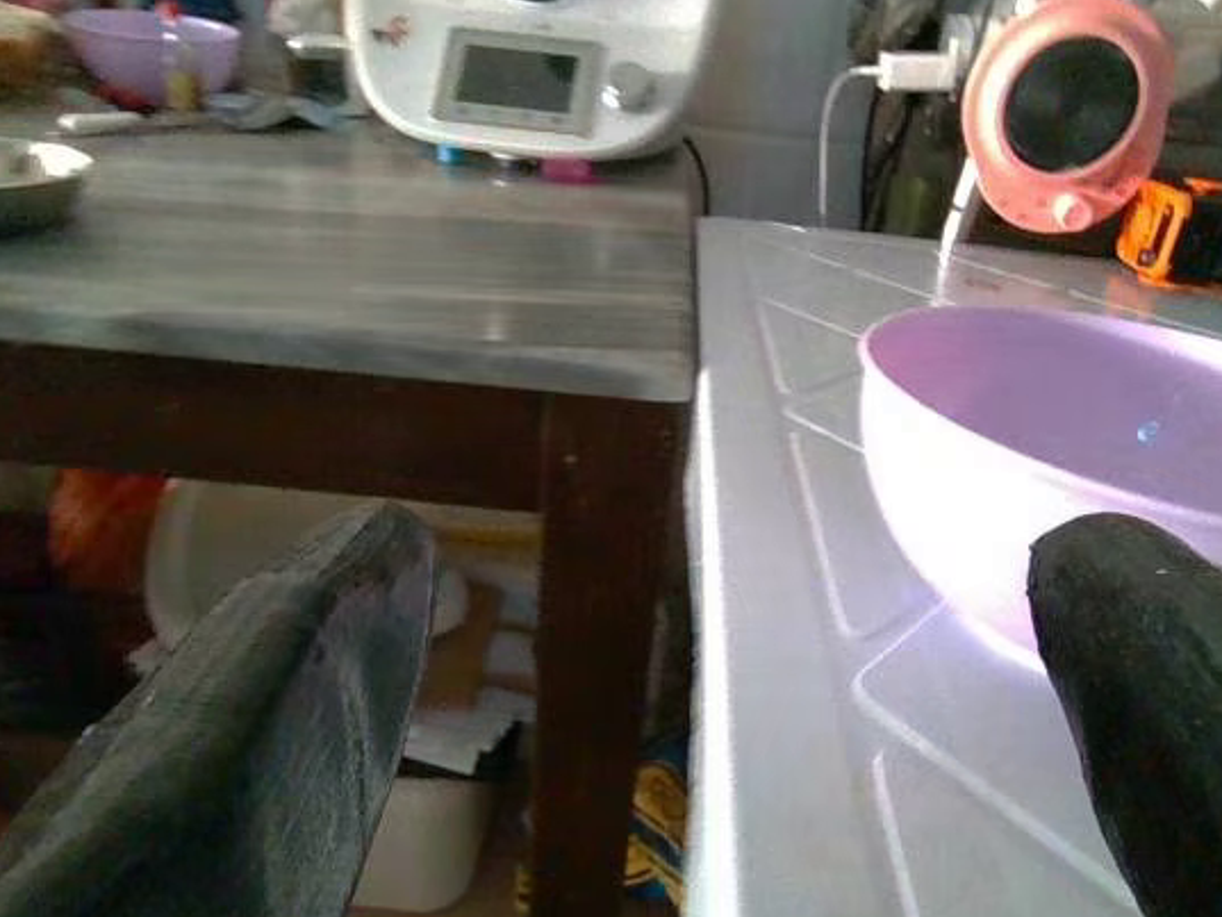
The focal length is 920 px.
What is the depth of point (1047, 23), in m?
0.592
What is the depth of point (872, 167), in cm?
89.9
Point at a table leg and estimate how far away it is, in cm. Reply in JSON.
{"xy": [611, 453], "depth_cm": 42.3}
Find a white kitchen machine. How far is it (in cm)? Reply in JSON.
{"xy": [565, 60], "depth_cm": 71.2}
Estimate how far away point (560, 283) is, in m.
0.469
